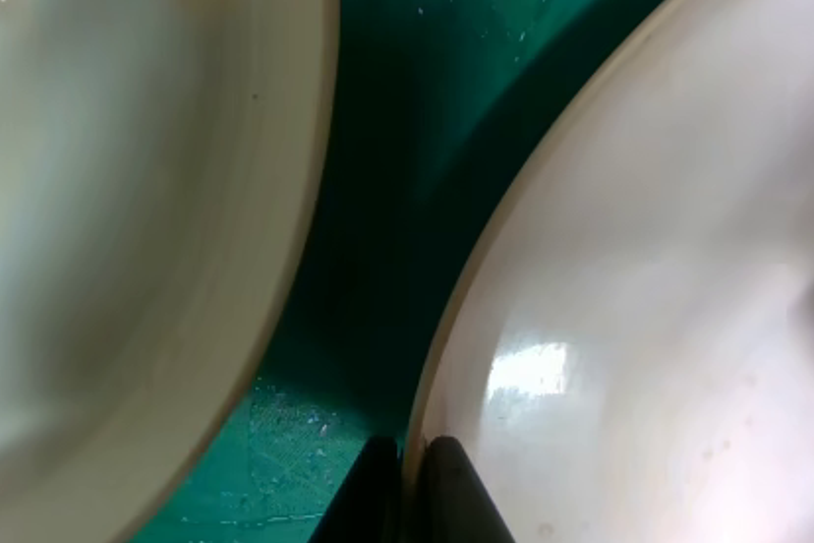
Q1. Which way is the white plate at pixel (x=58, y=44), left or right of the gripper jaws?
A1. Confirmed: left.

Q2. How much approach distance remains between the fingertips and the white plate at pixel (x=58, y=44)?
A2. 10 millimetres along the approach axis.

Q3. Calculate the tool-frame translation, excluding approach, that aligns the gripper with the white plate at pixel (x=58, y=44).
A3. Move the gripper 43 millimetres to the left and 60 millimetres up.

